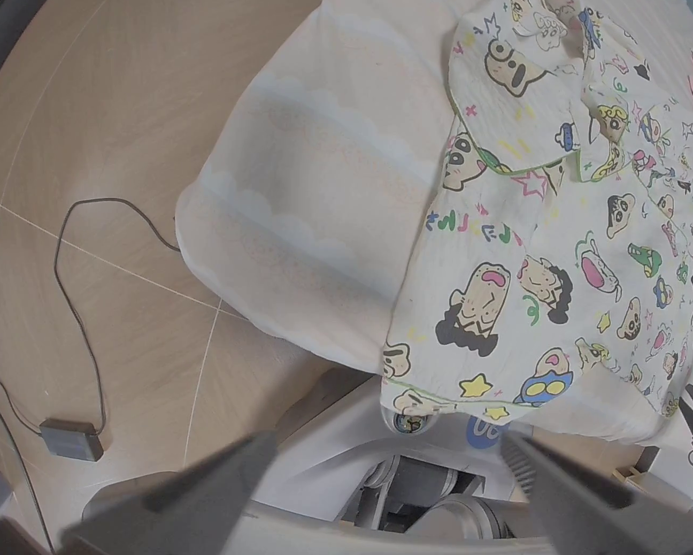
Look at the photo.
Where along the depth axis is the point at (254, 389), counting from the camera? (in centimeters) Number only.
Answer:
60.3
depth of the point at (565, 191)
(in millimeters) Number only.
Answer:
176
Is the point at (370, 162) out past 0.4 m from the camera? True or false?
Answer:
False
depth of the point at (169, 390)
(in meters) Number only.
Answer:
0.579
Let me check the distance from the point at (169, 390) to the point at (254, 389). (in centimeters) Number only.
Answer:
21.3
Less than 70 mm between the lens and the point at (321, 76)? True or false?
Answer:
False
